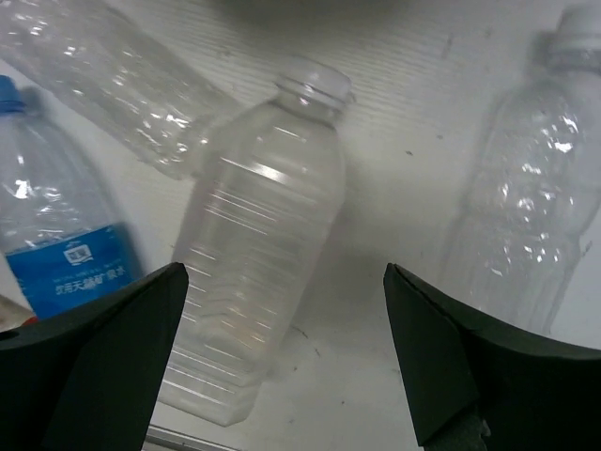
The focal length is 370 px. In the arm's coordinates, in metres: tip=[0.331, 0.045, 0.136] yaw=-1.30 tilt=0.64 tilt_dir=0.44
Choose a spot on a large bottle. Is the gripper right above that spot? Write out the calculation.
Large bottle: pixel (76, 47)
Where the gripper would land: (301, 238)
Offset right in the image ≈ -0.165 m
Offset up in the image ≈ 0.112 m
Image right, in the arm's axes = (cos(yaw), sin(yaw)) = (cos(-1.30), sin(-1.30)) = (0.267, -0.964)
Image up, in the arm's axes = (-sin(yaw), cos(yaw)) = (0.964, 0.267)
Move = offset right · image right + offset up · image up = -0.165 · (0.267, -0.964) + 0.112 · (0.964, 0.267) = (0.064, 0.189) m
Target = tip + move = (0.331, 0.045) + (0.064, 0.189) = (0.395, 0.234) m
Length of the move = √(0.064² + 0.189²) = 0.200 m
Lined up (within 0.02 m)? 0.200 ≥ 0.02, so no
